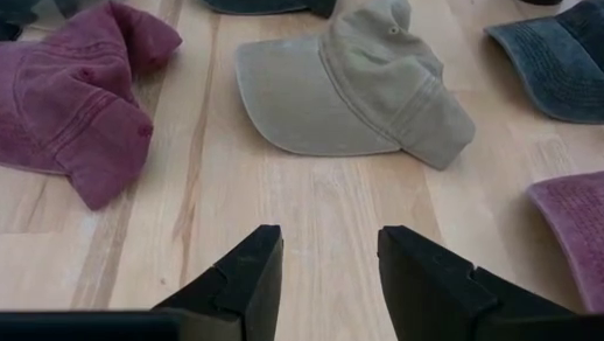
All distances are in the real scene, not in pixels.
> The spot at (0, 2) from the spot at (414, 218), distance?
Around 476mm.
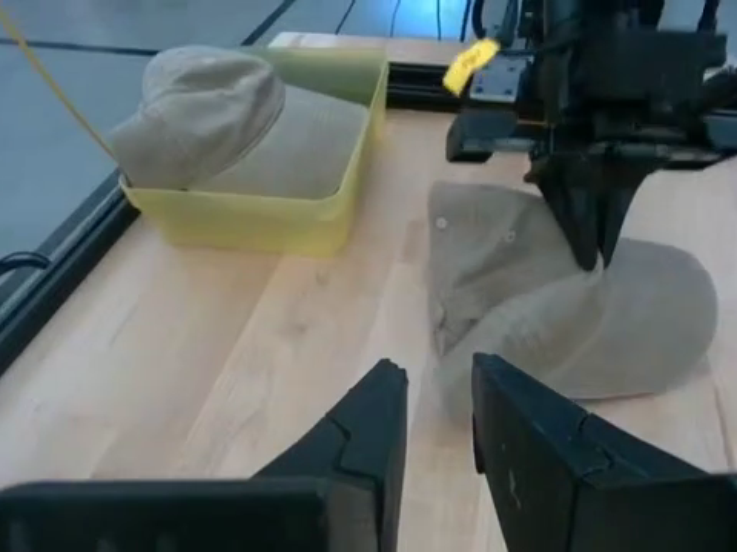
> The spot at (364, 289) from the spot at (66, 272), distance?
Around 249mm.
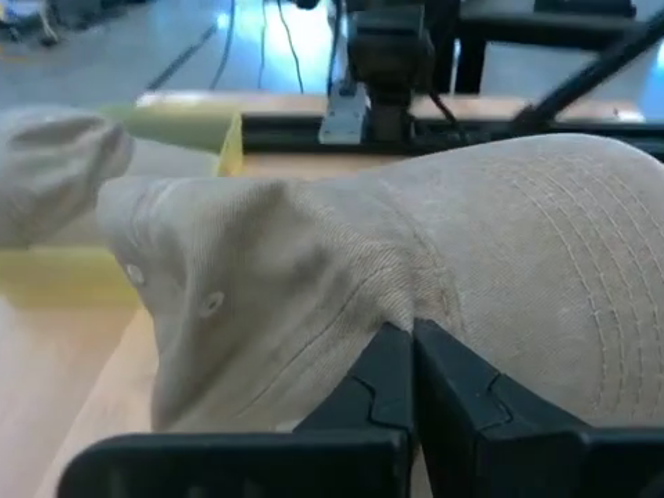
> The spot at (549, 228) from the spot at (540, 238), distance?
Around 4mm.
